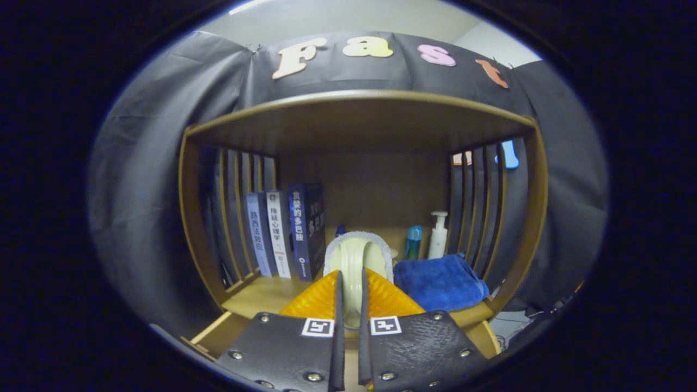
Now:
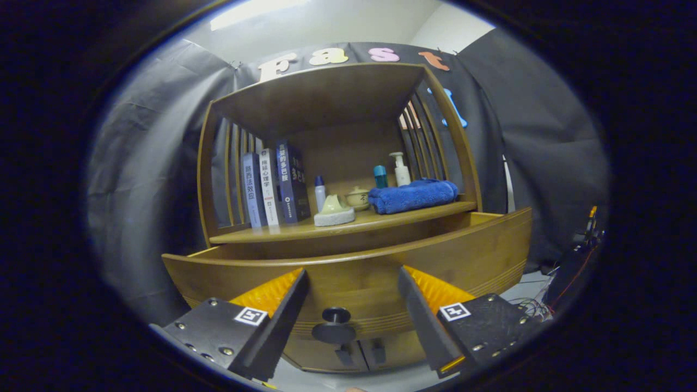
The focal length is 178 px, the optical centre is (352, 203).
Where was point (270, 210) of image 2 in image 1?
[282, 265]
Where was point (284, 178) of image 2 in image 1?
[298, 238]
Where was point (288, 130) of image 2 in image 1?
[308, 151]
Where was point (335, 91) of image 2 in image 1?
[386, 127]
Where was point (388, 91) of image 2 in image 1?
[461, 136]
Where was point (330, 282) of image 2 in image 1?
out of view
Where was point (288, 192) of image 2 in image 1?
[303, 252]
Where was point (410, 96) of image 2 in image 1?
[485, 146]
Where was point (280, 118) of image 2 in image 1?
[297, 145]
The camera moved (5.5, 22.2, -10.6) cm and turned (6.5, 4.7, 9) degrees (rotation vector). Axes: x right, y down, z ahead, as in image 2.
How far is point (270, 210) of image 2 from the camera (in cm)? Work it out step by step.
Match in image 1: (282, 265)
Lens distortion: too large to triangulate
Estimated depth ≈ 46.2 cm
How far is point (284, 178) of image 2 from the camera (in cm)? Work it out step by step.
Match in image 1: (298, 238)
Lens distortion: too large to triangulate
Estimated depth ≈ 45.8 cm
